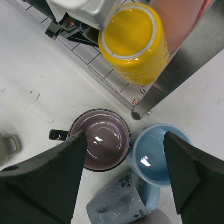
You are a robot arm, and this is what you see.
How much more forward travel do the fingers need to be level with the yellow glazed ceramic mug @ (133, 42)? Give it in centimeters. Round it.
Approximately 13 centimeters.
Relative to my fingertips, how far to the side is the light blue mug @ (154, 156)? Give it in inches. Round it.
Roughly 2 inches to the right for the light blue mug @ (154, 156).
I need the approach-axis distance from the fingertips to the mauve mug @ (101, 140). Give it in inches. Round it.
4 inches forward.
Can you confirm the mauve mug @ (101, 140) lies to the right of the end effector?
no
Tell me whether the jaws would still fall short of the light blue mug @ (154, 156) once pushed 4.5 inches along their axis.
no
